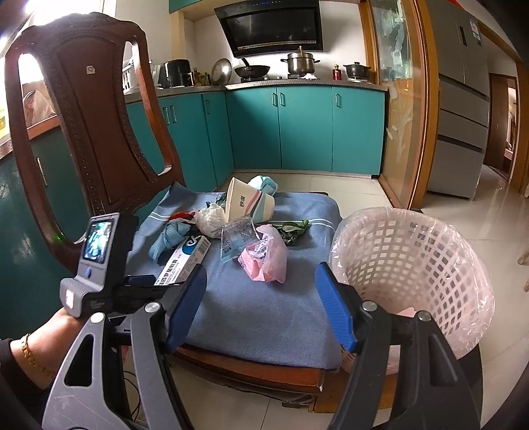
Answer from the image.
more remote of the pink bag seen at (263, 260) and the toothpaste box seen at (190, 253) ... the toothpaste box
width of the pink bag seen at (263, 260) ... 59 millimetres
